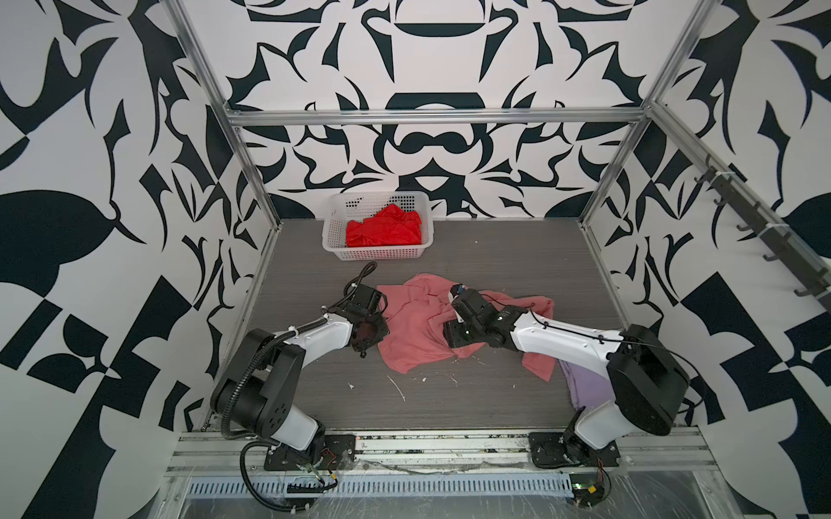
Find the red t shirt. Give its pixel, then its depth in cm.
(393, 225), 113.9 cm
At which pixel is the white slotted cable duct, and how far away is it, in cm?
(462, 485), 71.5 cm
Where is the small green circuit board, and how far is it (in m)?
(585, 487), 0.719 m
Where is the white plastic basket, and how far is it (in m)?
(358, 225), 1.188 m
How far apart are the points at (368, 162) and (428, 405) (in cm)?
76.4
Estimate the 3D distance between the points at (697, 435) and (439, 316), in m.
0.674
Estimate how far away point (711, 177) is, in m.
0.708
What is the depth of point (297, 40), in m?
0.815
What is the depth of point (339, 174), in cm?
112.9
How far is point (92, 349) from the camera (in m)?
0.574
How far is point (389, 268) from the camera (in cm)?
109.0
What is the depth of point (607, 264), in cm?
116.7
